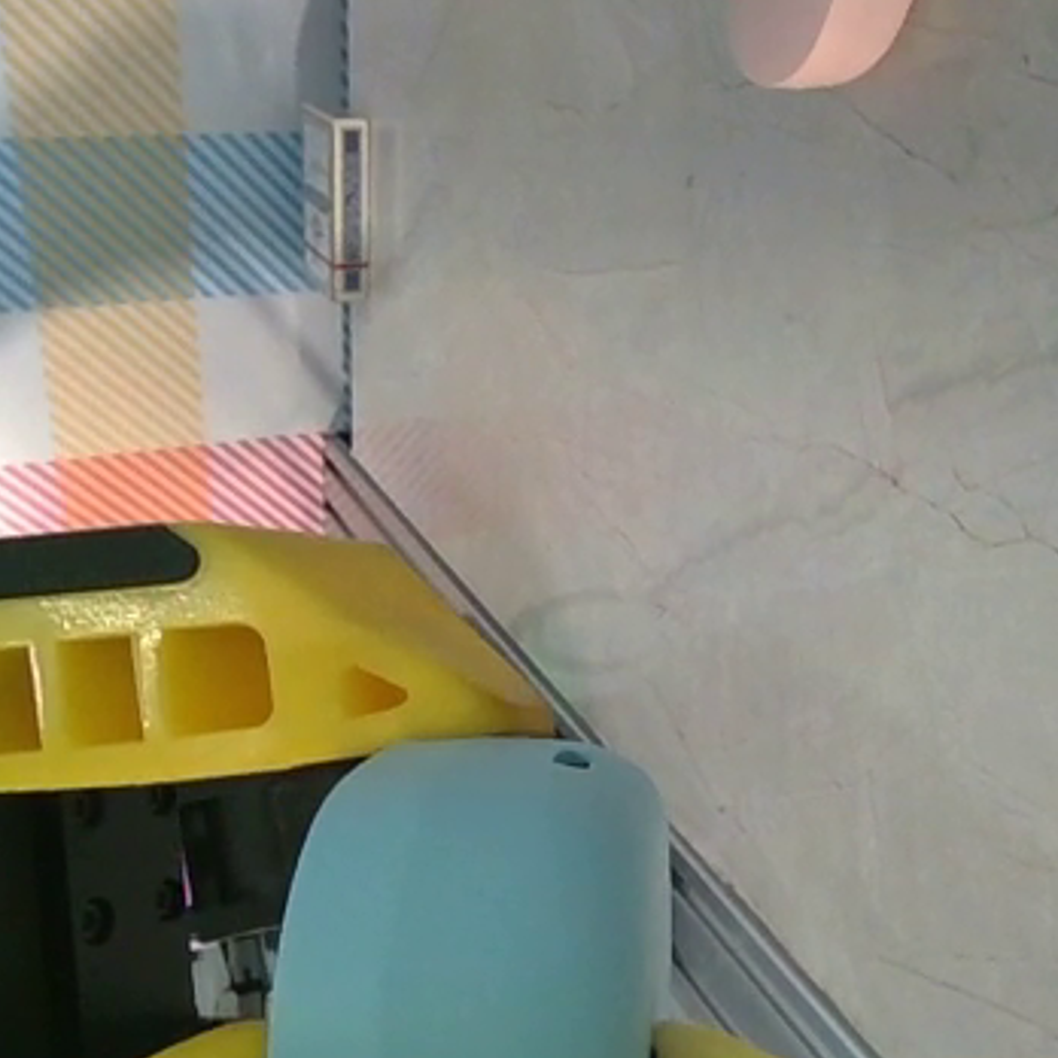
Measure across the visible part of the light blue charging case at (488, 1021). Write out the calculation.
True span ≈ 2.6 cm
Edges: (273, 1002), (648, 1036)
Span in pixels = √((648 - 273)² + (1036 - 1002)²) = 377 px
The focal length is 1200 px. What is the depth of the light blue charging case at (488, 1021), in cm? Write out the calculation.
Depth = focal length × true span / span in pixels = 1200 × 2.6 / 377 = 8.3 cm
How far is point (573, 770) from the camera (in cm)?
9.5
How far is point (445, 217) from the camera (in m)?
0.509
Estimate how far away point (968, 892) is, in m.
0.281
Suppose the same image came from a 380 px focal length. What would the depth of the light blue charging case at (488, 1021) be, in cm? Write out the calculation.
Depth = focal length × true span / span in pixels = 380 × 2.6 / 377 = 2.6 cm
